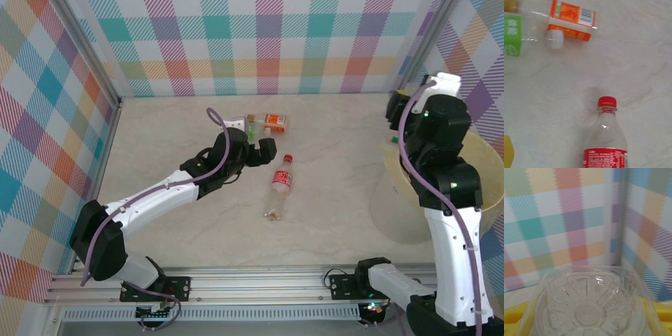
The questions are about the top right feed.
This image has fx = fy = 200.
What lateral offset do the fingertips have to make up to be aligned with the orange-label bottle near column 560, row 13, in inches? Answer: left 3.3 in
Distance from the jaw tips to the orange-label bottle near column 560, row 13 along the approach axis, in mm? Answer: 268 mm
